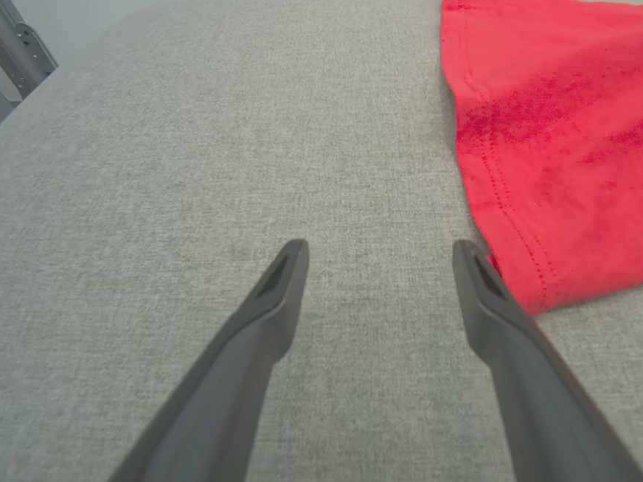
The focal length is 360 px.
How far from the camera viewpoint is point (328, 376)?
12.5 cm

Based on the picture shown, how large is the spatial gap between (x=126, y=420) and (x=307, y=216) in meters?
0.097

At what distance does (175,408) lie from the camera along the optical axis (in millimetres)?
65

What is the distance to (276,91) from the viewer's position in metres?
0.216

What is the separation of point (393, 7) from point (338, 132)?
0.164 m

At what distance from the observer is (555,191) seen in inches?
5.38

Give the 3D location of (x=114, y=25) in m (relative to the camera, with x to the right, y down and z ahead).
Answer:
(-0.190, -0.199, 0.343)

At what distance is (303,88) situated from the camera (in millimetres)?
215

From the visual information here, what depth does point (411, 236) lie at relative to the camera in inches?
5.78

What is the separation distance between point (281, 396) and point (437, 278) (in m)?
0.070

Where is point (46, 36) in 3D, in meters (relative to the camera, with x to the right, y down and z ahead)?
(-0.527, -0.393, 0.721)

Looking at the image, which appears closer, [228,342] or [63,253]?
[228,342]

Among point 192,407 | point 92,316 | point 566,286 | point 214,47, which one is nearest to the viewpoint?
point 192,407

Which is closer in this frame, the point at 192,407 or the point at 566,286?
the point at 192,407

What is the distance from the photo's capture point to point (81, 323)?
0.485 ft

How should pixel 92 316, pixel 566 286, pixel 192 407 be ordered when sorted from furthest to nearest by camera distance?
pixel 92 316 > pixel 566 286 > pixel 192 407

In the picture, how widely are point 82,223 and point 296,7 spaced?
0.773 ft

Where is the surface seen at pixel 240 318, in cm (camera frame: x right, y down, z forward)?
(-1.7, 1.7, 8.1)

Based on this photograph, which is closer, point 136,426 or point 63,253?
point 136,426

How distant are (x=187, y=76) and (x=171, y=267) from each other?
150 millimetres

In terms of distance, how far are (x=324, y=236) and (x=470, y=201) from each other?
0.213 ft

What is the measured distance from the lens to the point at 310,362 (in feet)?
0.419

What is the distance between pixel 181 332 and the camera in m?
0.140
